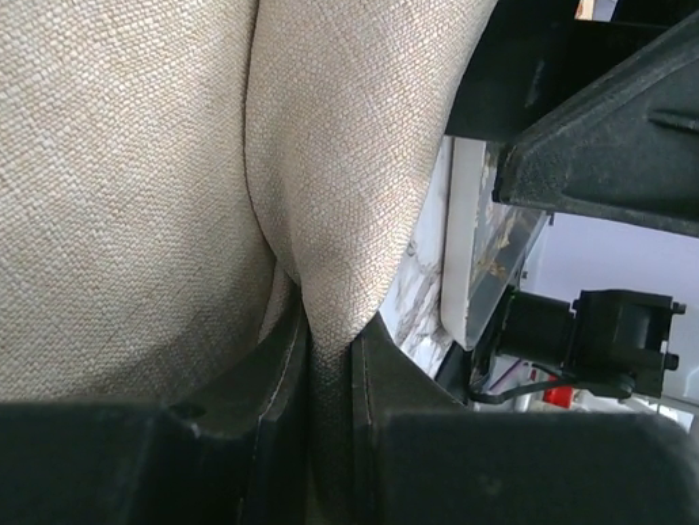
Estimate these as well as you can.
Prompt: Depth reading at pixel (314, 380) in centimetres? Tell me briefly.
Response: Along the camera's viewing axis, pixel (314, 380) is 11.5 cm out.

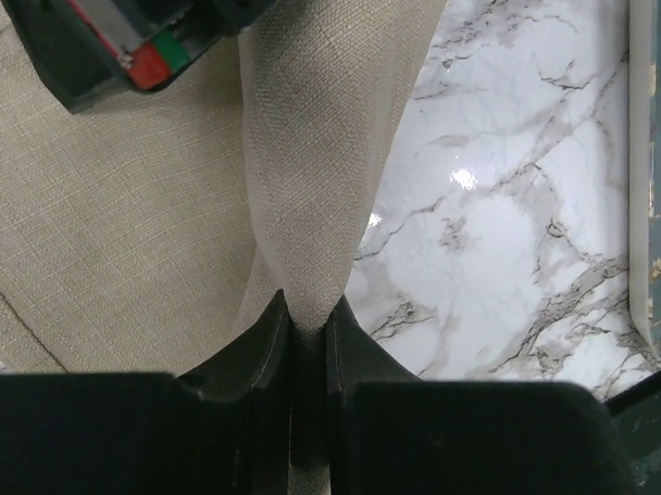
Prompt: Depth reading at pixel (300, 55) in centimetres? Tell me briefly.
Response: Along the camera's viewing axis, pixel (300, 55) is 10.5 cm out.

